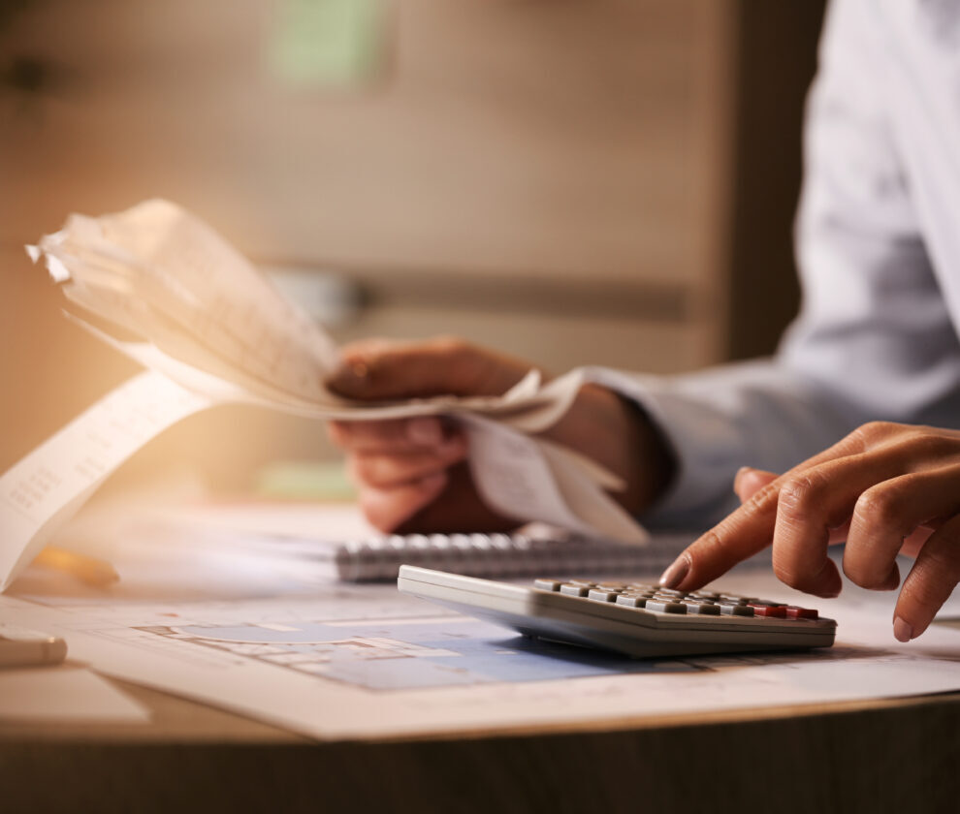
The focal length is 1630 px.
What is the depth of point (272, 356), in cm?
72.9
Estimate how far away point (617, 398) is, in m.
0.912
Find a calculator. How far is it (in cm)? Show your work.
Position in the image: (625, 615)
Edges: (397, 584), (831, 635)
Size in pixels = √((831 − 397)² + (635 − 584)²) = 437 px
True size ≈ 14.5 cm
Distance = focal length × true size ÷ size in pixels = 1630 × 14.5 ÷ 437 = 54.1 cm
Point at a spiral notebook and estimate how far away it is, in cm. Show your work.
Position in the image: (459, 556)
Edges: (230, 545), (676, 552)
Size in pixels = √((676 − 230)² + (552 − 545)²) = 446 px
True size ≈ 20.2 cm
Distance = focal length × true size ÷ size in pixels = 1630 × 20.2 ÷ 446 = 73.8 cm
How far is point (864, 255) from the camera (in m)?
1.024
